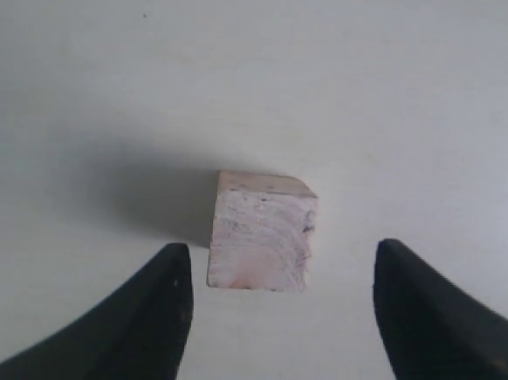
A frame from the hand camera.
* **depth reading for the small cube near (264, 218) (m):** 0.16
